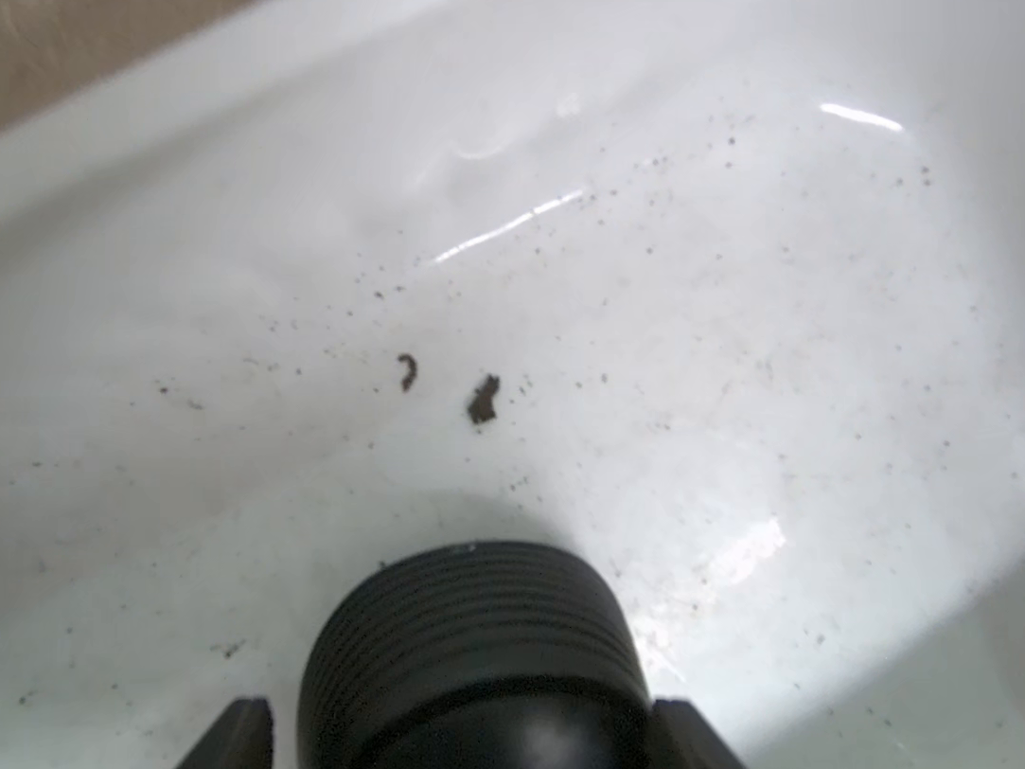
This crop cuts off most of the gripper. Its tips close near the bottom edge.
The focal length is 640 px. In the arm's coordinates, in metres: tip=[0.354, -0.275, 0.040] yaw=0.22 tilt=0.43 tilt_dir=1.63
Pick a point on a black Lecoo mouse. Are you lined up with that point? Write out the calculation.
Black Lecoo mouse: at (474, 627)
Going straight down, the gripper lands at: (466, 731)
Offset right in the image ≈ 0.001 m
Offset up in the image ≈ 0.017 m
Image right, in the arm's axes = (cos(yaw), sin(yaw)) = (cos(0.22), sin(0.22)) = (0.976, 0.218)
Image up, in the arm's axes = (-sin(yaw), cos(yaw)) = (-0.218, 0.976)
Move = offset right * image right + offset up * image up = 0.001 * (0.976, 0.218) + 0.017 * (-0.218, 0.976) = (-0.003, 0.017) m
Goal = tip + move = (0.354, -0.275) + (-0.003, 0.017) = (0.351, -0.258) m
Length of the move = sqrt((-0.003)^2 + 0.017^2) = 0.017 m
Lined up (within 0.02 m)? 0.017 < 0.02, so yes
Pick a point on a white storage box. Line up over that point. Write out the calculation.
White storage box: at (667, 292)
Going straight down, the gripper lands at: (466, 731)
Offset right in the image ≈ 0.037 m
Offset up in the image ≈ 0.063 m
Image right, in the arm's axes = (cos(yaw), sin(yaw)) = (cos(0.22), sin(0.22)) = (0.976, 0.218)
Image up, in the arm's axes = (-sin(yaw), cos(yaw)) = (-0.218, 0.976)
Move = offset right * image right + offset up * image up = 0.037 * (0.976, 0.218) + 0.063 * (-0.218, 0.976) = (0.022, 0.070) m
Goal = tip + move = (0.354, -0.275) + (0.022, 0.070) = (0.376, -0.205) m
Length of the move = sqrt(0.022^2 + 0.070^2) = 0.073 m
Lined up before the move (within 0.02 m)? 0.073 >= 0.02, so no
